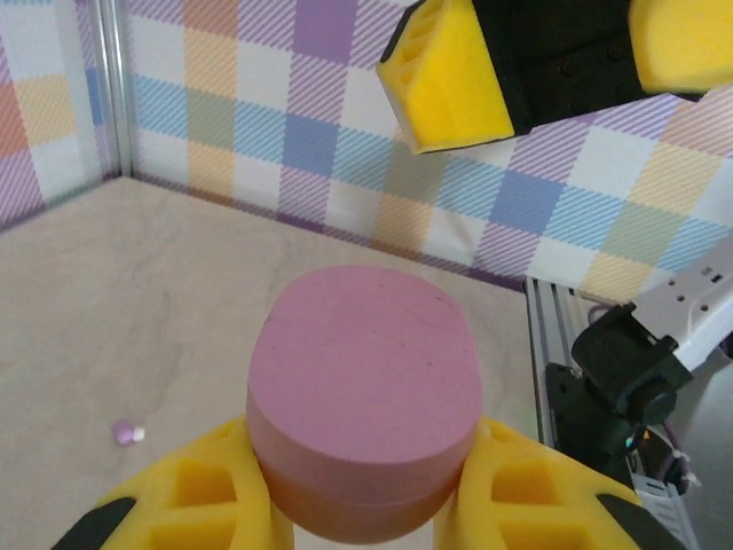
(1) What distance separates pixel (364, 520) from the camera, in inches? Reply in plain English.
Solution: Pixel (364, 520) has a depth from the camera of 2.6 in.
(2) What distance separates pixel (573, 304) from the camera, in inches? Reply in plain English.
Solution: Pixel (573, 304) has a depth from the camera of 27.5 in.
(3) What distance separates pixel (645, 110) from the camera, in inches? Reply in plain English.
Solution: Pixel (645, 110) has a depth from the camera of 23.2 in.
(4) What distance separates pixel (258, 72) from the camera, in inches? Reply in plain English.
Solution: Pixel (258, 72) has a depth from the camera of 27.2 in.
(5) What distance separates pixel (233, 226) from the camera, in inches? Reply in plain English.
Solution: Pixel (233, 226) has a depth from the camera of 27.9 in.
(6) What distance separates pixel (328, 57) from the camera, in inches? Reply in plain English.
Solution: Pixel (328, 57) has a depth from the camera of 25.8 in.
